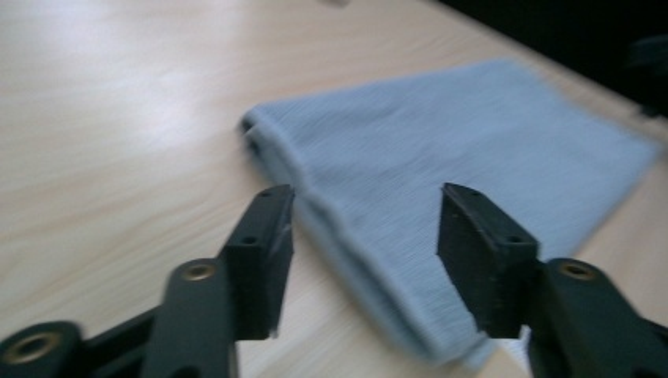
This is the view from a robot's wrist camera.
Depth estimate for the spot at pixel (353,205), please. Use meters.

About 0.220 m.

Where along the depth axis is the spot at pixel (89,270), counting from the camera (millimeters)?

About 156 mm.

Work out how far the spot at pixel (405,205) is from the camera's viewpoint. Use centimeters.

About 23.2 cm.

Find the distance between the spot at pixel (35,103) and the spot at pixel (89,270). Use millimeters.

About 140 mm.

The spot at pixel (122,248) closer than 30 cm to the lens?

Yes.

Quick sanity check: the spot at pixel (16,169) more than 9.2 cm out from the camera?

Yes.

